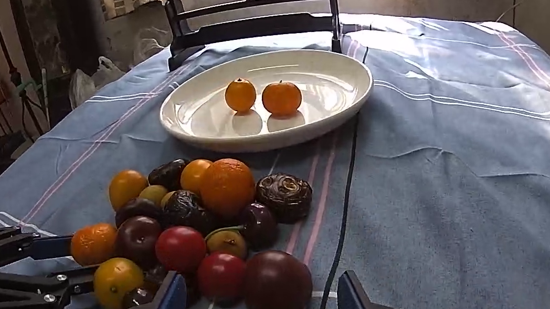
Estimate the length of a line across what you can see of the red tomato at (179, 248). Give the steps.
True size ~ 3.3 cm
Opposite edges: (155, 244), (206, 253)
Size in the image = sqrt((206 - 155)**2 + (253 - 244)**2) = 52 px
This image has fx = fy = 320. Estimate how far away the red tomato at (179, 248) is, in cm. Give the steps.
Depth = focal length * true size / size in the image = 320 * 3.3 / 52 = 20.3 cm
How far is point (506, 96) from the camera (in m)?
0.33
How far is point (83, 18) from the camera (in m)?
1.35
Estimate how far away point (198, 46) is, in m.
0.71
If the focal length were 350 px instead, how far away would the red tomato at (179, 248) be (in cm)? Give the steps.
Depth = focal length * true size / size in the image = 350 * 3.3 / 52 = 22.2 cm
